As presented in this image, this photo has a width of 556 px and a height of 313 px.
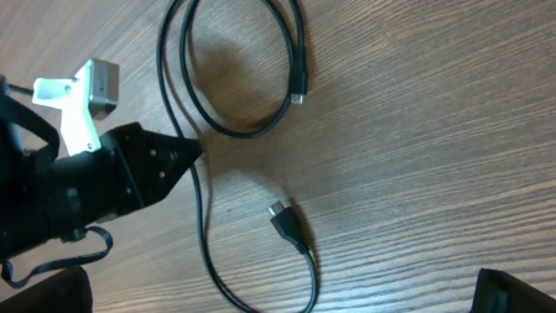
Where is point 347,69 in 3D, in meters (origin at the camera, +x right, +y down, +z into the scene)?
(0.053, -0.066, 0.304)

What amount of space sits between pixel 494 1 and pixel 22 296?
0.275m

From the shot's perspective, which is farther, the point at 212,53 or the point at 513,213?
the point at 212,53

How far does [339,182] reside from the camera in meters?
0.330

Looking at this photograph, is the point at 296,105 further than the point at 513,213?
Yes

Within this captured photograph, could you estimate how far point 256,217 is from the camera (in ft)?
1.268

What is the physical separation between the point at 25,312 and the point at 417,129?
10.27 inches

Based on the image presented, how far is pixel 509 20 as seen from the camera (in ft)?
0.785

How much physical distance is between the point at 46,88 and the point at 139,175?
4.47 inches

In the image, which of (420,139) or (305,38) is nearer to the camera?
(420,139)

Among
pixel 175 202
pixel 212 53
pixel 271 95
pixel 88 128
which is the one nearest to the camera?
pixel 88 128

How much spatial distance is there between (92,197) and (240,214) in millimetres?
144

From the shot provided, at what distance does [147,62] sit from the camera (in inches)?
16.59

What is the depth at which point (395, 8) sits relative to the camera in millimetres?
275

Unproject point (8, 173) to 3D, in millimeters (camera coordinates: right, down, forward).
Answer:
(-168, 11, 255)

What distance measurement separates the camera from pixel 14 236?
26.2 cm

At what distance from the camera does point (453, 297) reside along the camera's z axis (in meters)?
0.299

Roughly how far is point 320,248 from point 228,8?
0.226 metres

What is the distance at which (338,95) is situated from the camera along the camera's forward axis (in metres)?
0.313

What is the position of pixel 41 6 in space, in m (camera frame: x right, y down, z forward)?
(-0.299, -0.190, 0.505)

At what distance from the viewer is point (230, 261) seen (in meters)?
0.419

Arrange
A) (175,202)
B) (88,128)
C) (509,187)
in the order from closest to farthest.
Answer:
(509,187) < (88,128) < (175,202)

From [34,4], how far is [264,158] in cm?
38.8
